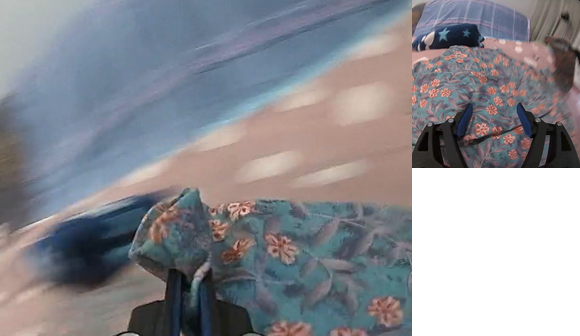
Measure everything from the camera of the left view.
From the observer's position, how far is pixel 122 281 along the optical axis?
0.393 m

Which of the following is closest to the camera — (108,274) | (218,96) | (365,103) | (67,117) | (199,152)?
(108,274)

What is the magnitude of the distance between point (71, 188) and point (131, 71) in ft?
1.409

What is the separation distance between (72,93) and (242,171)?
0.702 metres

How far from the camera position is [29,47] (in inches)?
42.86

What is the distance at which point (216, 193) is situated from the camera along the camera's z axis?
59.4 cm

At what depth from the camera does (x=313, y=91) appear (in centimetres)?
63.9

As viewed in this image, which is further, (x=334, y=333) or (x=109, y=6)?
(x=109, y=6)

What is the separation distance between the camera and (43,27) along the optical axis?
3.442 feet

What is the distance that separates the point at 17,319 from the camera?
490 mm

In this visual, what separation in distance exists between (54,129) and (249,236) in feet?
3.503

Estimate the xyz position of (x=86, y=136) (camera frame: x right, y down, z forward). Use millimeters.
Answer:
(-382, -106, 1002)

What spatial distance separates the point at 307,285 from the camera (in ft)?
0.400

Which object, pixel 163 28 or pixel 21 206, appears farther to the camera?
pixel 21 206

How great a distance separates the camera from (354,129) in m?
0.476

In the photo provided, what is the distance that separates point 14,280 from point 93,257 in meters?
0.435

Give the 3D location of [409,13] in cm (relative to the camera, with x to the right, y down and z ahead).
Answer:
(42.7, -33.1, 53.6)

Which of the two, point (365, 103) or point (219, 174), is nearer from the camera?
point (365, 103)

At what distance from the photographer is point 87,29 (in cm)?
97.3

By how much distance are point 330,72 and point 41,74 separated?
0.961 meters

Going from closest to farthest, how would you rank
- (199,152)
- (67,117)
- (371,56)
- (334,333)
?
(334,333), (371,56), (199,152), (67,117)

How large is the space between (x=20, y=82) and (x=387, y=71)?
1.197m

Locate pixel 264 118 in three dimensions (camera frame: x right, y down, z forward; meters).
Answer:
(0.124, -0.105, 0.684)
